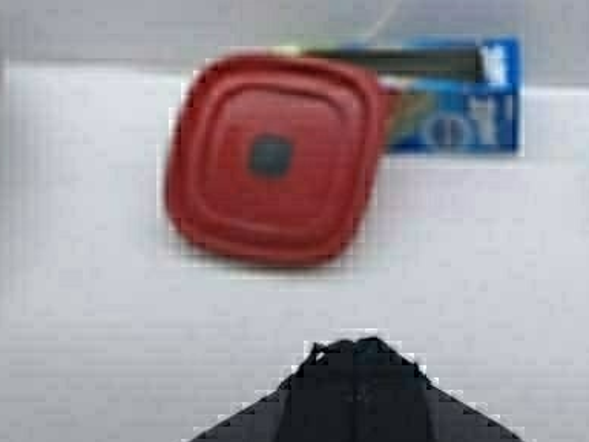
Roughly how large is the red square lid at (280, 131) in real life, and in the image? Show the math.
Physical size ~ 13.5 cm
Edge pixels: (252, 259), (298, 57)
Size in pixels = sqrt((298 - 252)**2 + (259 - 57)**2) = 207 px
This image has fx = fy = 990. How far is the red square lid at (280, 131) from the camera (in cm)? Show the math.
Distance = focal length * physical size / size in pixels = 990 * 13.5 / 207 = 64.6 cm
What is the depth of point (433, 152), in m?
0.665
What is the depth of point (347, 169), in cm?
61.2
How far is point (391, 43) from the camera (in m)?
0.666
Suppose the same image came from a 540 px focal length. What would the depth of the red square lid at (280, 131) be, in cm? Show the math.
Distance = focal length * physical size / size in pixels = 540 * 13.5 / 207 = 35.2 cm
